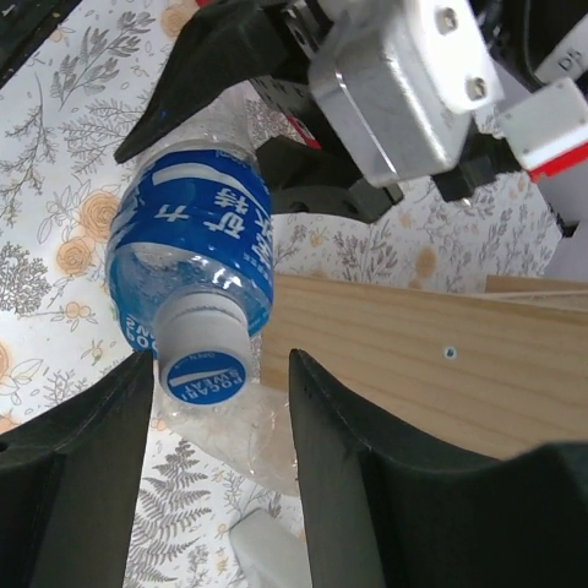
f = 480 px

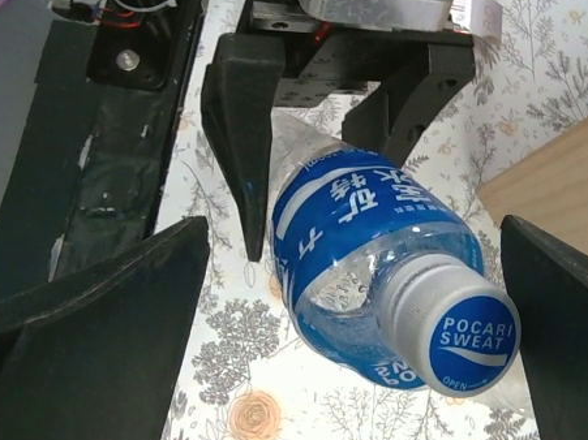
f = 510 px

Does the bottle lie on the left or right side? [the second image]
right

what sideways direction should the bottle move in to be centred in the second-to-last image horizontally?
right

